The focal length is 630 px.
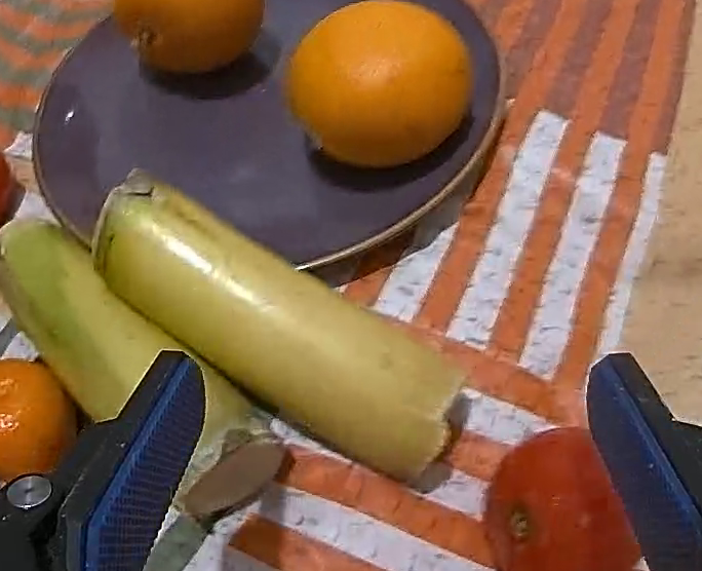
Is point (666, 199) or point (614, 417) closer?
point (614, 417)

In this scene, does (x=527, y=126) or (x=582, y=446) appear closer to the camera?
(x=582, y=446)

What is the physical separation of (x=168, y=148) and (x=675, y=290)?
202 mm

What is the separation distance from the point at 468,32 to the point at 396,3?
49 mm

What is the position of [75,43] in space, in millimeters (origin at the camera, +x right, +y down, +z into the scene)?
(-133, -110, 265)

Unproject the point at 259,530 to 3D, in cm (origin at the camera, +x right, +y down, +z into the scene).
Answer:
(-2.6, 6.8, 16.5)

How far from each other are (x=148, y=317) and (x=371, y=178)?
0.320ft

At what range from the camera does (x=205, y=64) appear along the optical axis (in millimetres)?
246

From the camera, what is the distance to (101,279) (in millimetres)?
182

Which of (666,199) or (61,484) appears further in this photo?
(666,199)

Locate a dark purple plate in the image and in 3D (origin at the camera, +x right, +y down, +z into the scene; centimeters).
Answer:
(206, 162), at (-5.7, -4.7, 24.1)

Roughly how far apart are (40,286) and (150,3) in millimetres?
122

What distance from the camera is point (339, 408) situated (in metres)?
0.155

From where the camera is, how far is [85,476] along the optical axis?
7.7cm

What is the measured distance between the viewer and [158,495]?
0.087 m

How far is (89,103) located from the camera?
0.253 meters

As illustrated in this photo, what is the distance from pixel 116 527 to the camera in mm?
73

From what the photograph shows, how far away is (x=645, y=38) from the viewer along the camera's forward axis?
0.852 ft
